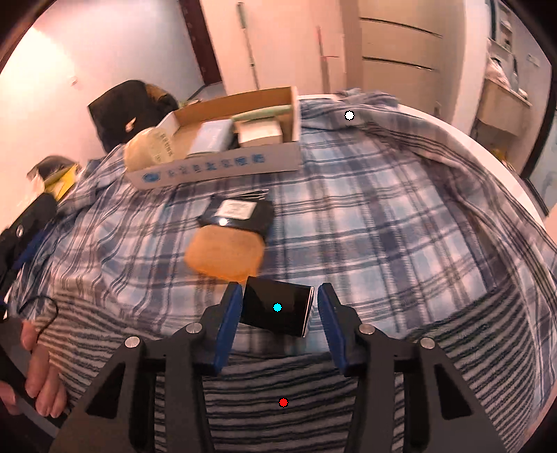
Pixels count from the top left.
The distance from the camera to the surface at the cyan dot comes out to 11 centimetres.
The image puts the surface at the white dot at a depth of 24 centimetres.
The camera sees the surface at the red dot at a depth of 9 centimetres.
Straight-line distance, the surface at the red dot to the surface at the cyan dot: 6 centimetres.
